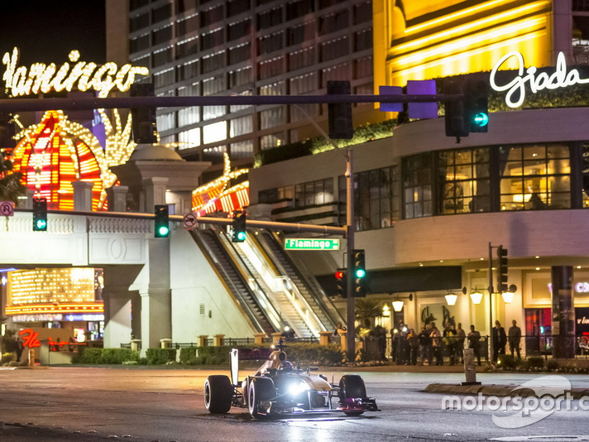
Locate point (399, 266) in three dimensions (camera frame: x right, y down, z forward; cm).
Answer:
(475, 207, 5517)

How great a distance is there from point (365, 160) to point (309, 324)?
8873 mm

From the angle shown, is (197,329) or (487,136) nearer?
(487,136)

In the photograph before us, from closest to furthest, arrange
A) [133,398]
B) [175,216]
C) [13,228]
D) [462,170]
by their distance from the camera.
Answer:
[133,398] → [175,216] → [462,170] → [13,228]

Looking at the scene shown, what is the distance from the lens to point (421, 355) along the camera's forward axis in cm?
4420

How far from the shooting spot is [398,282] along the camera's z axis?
2200 inches

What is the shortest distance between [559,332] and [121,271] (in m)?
26.0

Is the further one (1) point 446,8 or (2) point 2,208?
(1) point 446,8

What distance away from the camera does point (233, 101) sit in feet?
68.4

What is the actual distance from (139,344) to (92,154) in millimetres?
10790

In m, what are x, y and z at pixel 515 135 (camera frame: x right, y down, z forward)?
(8.65, -3.35, 47.87)

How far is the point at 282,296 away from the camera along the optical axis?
177 ft

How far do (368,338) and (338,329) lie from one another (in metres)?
1.77

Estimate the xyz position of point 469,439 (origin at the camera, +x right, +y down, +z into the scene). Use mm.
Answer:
(2191, 2740, 15343)

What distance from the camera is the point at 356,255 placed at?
136 ft

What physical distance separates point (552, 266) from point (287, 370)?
33.3m

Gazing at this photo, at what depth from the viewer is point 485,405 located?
21.4 meters

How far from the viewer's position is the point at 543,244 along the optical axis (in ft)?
157

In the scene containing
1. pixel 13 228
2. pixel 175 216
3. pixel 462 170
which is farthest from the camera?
pixel 13 228

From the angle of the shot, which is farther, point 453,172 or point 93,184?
point 93,184

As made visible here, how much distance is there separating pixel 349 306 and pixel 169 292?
807 inches

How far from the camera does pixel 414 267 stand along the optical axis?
55004 millimetres

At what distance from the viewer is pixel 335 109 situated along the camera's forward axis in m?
21.6
